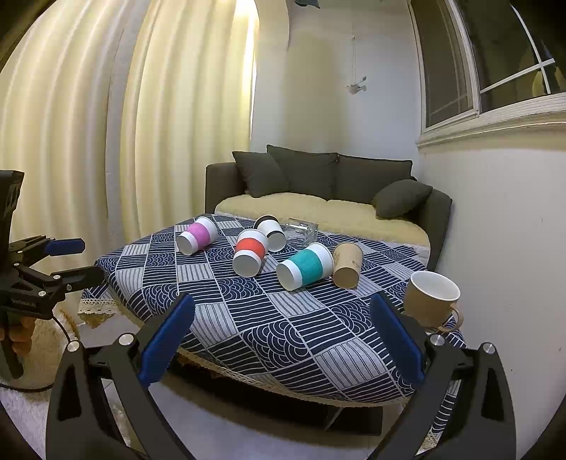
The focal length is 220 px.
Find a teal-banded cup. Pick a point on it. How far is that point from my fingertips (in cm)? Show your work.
Where the fingertips would meet: pixel (281, 295), depth ≈ 12.9 cm
Teal-banded cup: pixel (309, 265), depth ≈ 37.9 cm
Forward = object depth − fingertip depth = 37.9 − 12.9 = 25.0 cm
Right of the fingertips ≈ 5.1 cm
Down from the fingertips ≈ 1.8 cm
Straight-line distance = √(forward² + right² + down²) = √(25.0² + 5.1² + 1.8²) = 25.6 cm
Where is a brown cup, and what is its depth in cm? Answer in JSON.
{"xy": [431, 296], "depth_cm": 25.4}
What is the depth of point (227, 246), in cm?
55.6
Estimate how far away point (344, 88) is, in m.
1.348
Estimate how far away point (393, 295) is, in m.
0.374
